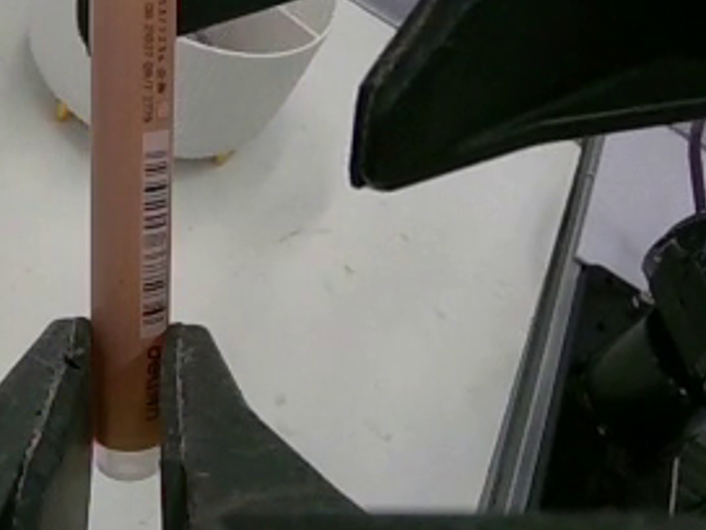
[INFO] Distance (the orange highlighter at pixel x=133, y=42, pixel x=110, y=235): 2.6 centimetres.
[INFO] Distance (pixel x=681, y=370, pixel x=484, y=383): 9.4 centimetres.
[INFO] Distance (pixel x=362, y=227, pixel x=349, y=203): 1.7 centimetres.
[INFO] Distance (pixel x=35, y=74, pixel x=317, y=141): 17.1 centimetres.
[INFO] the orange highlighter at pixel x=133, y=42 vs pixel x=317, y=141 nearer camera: The orange highlighter at pixel x=133, y=42.
